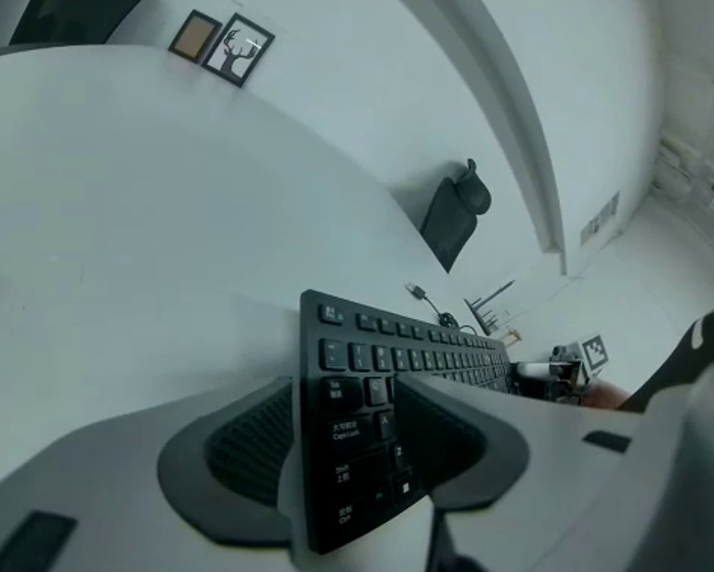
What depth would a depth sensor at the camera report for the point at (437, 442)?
0.066 m.
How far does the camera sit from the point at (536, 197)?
1.187 m.
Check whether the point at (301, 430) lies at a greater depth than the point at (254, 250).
No.
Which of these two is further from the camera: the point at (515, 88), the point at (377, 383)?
The point at (515, 88).
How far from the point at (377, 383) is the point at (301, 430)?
0.046 m.
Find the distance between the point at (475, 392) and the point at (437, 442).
0.021 m.
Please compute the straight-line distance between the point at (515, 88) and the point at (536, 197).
0.788 m.
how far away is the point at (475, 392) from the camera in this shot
0.071 m.
